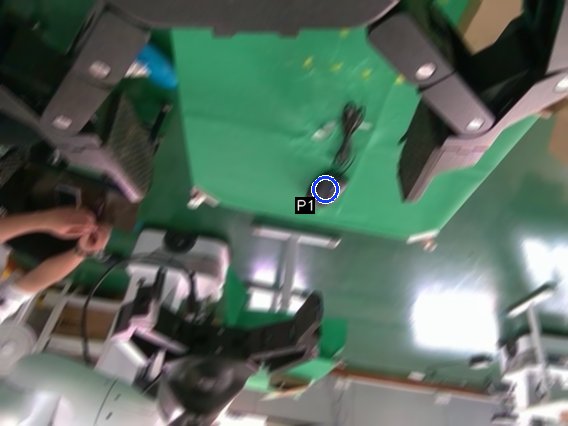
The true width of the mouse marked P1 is 61 millimetres.
